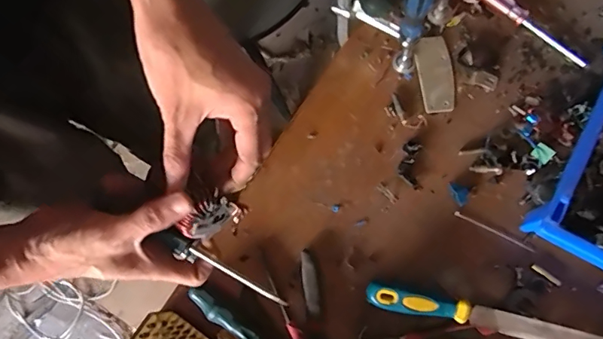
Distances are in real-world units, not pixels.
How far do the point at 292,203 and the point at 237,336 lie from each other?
15.9cm

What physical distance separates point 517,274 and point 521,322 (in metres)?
0.053

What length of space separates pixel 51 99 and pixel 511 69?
0.537 m

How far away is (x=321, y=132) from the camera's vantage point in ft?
1.888

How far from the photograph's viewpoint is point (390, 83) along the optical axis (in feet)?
1.931

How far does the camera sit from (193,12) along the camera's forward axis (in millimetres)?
326

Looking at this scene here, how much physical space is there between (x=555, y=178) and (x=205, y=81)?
419 millimetres

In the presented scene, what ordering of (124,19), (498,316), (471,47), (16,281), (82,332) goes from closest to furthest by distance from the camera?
(16,281) < (498,316) < (124,19) < (471,47) < (82,332)

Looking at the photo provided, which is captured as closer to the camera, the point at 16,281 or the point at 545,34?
the point at 16,281

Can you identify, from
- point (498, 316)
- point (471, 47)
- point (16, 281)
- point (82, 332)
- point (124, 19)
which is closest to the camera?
point (16, 281)

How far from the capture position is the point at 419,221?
1.751 feet

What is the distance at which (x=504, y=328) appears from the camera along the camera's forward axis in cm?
47.7

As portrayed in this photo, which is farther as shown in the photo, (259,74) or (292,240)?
(292,240)

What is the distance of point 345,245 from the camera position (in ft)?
1.741

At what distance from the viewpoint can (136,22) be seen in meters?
0.320

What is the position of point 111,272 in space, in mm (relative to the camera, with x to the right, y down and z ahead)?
(-141, 77, 353)

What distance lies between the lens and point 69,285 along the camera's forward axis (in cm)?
124.6

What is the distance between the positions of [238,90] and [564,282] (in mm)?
417

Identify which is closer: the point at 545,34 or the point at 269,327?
the point at 269,327

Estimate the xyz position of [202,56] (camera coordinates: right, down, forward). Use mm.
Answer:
(-66, -75, 320)

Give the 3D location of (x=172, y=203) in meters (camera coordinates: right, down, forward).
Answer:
(-0.091, 0.024, 0.334)

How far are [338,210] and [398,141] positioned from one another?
113mm

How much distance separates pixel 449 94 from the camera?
1.884 feet
